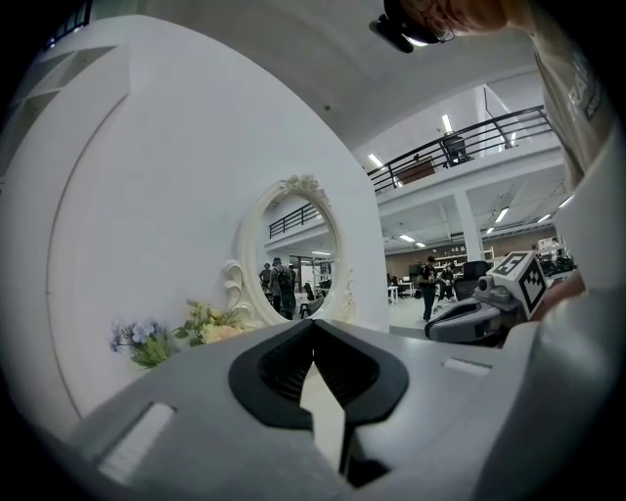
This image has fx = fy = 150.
> Find the depth of the surface at [411, 134].
Roughly 356.0 cm
> what is distance of the surface at [301, 126] to the camera
Roughly 85.5 cm
> Find out if the surface at [438, 319] is farther than 8.8 cm from the camera
Answer yes or no.
Yes
> Determine the additional camera distance of the surface at [315, 270] over the surface at [218, 212].
Roughly 28.2 cm
